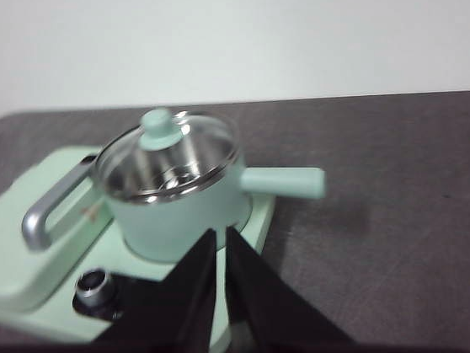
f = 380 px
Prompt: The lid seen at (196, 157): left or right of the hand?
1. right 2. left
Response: 2.

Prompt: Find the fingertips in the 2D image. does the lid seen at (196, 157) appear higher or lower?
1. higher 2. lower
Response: 1.

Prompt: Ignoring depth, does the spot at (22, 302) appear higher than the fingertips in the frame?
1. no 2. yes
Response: 1.

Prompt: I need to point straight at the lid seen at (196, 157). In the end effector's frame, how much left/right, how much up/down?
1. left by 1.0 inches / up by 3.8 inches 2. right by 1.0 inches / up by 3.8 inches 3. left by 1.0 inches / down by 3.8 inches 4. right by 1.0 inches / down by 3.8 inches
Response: 3.

